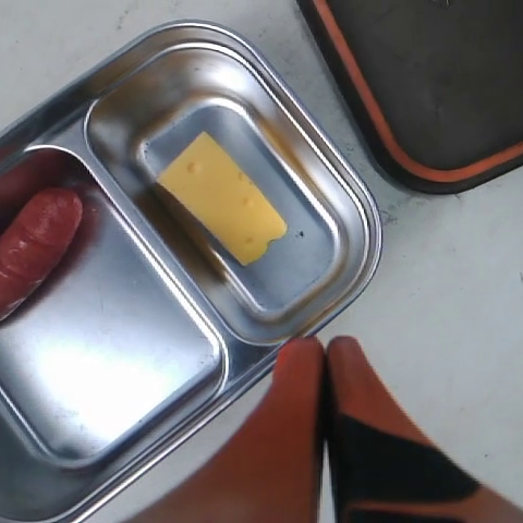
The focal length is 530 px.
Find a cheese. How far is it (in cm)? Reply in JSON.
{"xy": [205, 180], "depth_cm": 25.3}
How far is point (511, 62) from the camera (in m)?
0.305
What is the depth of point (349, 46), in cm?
30.2
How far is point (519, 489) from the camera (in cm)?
28.1
